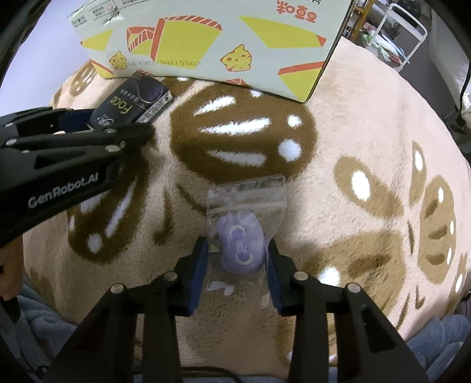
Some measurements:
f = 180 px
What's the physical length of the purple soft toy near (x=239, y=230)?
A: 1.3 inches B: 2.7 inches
A: 1.3 inches
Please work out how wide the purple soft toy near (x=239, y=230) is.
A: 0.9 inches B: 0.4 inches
A: 0.9 inches
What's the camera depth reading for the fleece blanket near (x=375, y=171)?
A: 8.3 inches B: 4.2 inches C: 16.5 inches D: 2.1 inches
B: 4.2 inches
